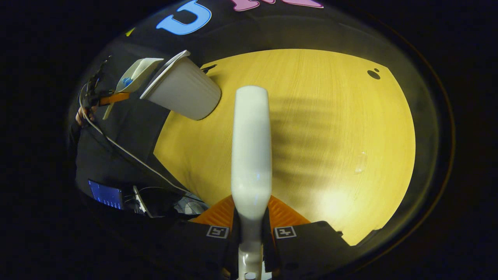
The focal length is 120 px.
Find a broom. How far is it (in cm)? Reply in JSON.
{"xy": [251, 148], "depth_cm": 9.7}
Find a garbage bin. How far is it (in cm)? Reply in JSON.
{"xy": [183, 93], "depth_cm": 31.7}
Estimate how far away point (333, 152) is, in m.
0.227
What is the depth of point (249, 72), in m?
0.413
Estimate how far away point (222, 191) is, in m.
0.322
